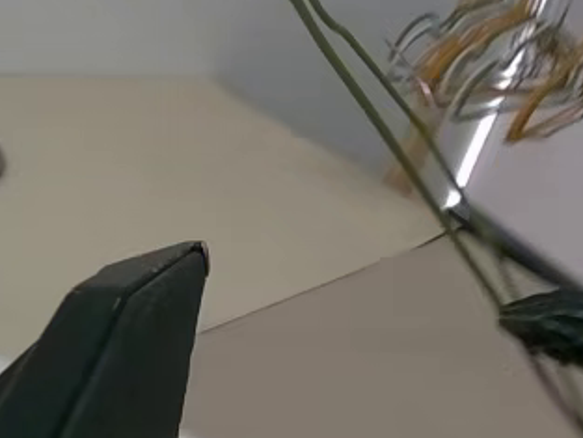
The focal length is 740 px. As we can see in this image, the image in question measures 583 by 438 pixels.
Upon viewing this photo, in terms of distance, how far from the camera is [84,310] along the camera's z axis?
0.079 m

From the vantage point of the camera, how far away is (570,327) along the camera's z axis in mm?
286

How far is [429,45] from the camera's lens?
0.703 metres

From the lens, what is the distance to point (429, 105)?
684 millimetres
